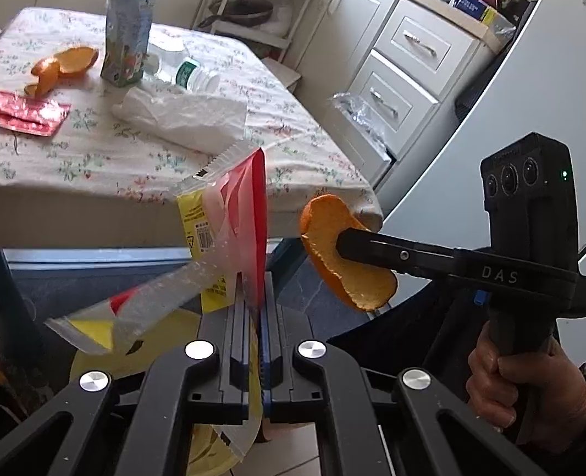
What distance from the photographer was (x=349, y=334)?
18.77 inches

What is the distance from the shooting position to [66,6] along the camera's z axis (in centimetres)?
89.9

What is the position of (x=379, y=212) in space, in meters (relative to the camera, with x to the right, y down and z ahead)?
(0.115, -0.032, 0.438)

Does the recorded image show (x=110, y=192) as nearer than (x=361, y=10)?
Yes

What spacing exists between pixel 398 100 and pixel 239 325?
0.999 meters

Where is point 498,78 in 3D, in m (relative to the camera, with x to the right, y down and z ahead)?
(0.445, -0.311, 0.560)

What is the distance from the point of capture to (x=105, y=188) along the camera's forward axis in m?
0.237

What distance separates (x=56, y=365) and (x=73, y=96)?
453 millimetres

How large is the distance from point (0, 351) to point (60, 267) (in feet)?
0.744

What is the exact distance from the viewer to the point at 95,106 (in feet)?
0.988

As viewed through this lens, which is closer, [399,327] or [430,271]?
[430,271]

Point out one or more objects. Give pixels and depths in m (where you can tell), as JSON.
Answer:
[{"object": "milk carton", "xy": [128, 34], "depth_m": 0.304}, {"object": "red wrapper", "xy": [2, 106], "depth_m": 0.220}, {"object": "floral cloth", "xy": [120, 164], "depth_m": 0.263}, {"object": "plastic bottle", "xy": [186, 67], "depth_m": 0.370}, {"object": "fridge", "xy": [582, 70]}, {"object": "white plastic bag", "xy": [186, 115], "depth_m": 0.318}]

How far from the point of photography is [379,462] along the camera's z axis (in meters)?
0.050

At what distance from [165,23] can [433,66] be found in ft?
3.665

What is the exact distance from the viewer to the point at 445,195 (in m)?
0.706

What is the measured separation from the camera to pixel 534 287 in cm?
13.8

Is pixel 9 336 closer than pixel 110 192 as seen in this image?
No

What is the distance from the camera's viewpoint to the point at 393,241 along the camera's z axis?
0.188 m
